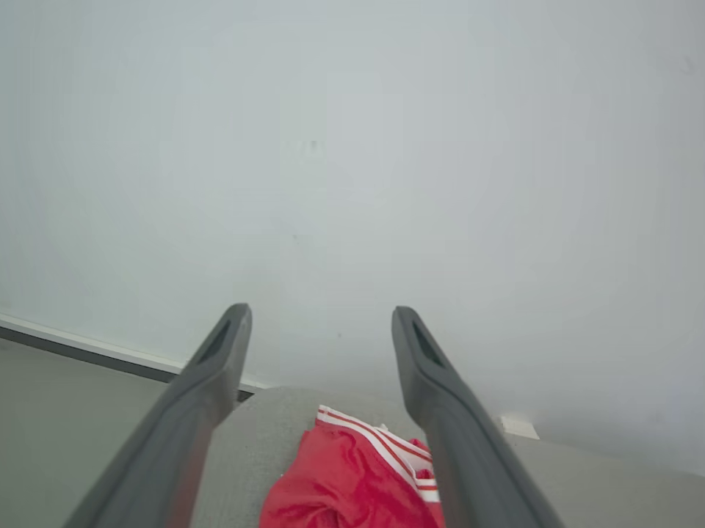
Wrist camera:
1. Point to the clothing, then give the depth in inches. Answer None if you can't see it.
x=357, y=476, 11 inches
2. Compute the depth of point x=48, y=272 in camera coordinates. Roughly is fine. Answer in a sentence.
The depth is 25 inches.
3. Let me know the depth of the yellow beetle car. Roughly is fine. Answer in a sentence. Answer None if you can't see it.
None
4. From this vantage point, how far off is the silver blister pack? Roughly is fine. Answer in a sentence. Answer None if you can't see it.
None
